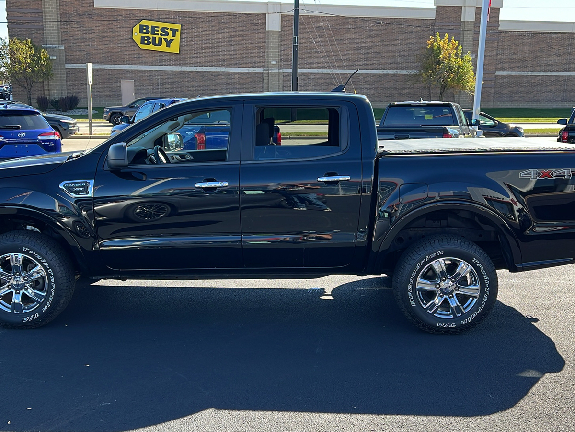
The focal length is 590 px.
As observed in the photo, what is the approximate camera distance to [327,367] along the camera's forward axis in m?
4.29

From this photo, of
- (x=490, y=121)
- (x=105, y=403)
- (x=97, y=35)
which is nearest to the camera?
(x=105, y=403)

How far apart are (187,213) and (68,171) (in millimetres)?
1041

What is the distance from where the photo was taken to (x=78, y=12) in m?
41.8

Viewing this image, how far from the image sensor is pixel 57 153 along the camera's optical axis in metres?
5.68

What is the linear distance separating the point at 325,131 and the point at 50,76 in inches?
1628

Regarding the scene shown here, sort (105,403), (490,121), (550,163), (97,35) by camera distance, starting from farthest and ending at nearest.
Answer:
(97,35)
(490,121)
(550,163)
(105,403)

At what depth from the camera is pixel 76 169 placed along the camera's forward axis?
4.85m

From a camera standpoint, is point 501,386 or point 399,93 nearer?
point 501,386

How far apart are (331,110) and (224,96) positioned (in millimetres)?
916

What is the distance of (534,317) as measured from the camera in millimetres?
5340

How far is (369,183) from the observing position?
4.80 meters

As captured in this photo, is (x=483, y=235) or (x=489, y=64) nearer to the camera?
(x=483, y=235)

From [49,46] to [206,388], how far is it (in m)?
43.6

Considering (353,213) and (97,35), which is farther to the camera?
(97,35)

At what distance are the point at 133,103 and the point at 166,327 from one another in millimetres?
29471

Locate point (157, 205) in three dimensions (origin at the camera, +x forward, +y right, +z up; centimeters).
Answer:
(482, -106, 8)

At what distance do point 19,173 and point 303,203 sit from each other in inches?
92.8

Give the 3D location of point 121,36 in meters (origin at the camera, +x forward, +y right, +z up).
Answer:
(42.84, -12.01, 13.02)

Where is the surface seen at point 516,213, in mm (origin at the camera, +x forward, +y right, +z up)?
(4823, 1851, 17)

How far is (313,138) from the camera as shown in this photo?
17.0 feet

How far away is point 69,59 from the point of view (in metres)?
42.8

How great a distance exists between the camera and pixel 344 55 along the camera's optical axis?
1785 inches
